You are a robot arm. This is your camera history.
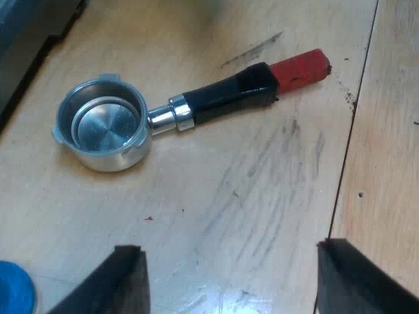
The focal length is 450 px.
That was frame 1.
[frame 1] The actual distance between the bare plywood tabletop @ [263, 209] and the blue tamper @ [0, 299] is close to seventeen centimetres.
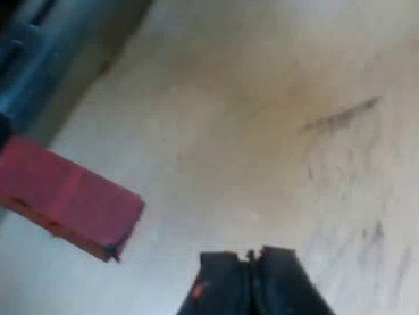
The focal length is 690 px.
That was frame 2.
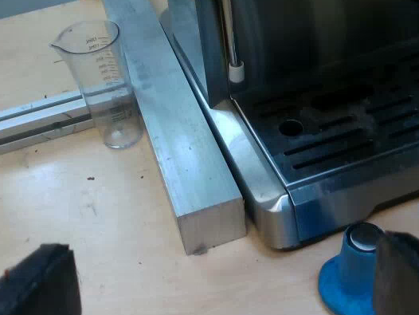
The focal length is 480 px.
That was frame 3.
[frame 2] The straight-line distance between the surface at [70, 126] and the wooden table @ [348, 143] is eighteen centimetres.
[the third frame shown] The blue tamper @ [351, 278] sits thirty-one centimetres from the camera.
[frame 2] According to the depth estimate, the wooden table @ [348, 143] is forty-five centimetres from the camera.
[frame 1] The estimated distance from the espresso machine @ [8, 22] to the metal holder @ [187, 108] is thirteen centimetres.
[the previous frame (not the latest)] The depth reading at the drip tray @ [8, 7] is forty centimetres.
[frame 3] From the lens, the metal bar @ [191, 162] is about thirty-eight centimetres away.
